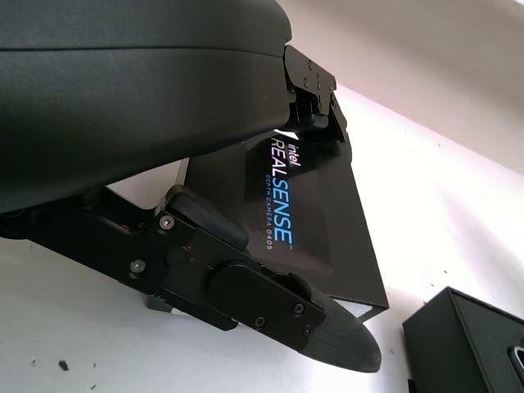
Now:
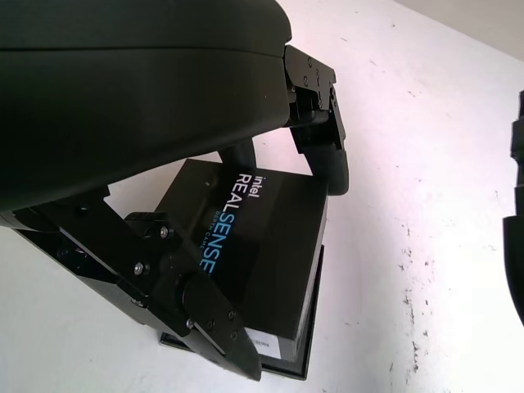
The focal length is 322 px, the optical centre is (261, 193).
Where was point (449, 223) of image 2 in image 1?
out of view
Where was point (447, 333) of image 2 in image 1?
out of view
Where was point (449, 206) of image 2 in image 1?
out of view
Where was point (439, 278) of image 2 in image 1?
out of view
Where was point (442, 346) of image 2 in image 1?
out of view
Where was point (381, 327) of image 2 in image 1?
out of view
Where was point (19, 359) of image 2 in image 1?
out of view
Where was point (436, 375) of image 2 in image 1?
out of view
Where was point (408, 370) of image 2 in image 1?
out of view
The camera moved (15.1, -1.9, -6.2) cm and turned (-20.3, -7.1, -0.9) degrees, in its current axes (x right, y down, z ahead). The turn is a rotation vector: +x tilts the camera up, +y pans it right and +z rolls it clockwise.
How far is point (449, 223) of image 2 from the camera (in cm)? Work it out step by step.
In image 1: out of view, so can't triangulate
Estimated depth ≈ 34.7 cm
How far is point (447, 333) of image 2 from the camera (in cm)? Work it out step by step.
In image 1: out of view, so can't triangulate
Estimated depth ≈ 29.1 cm
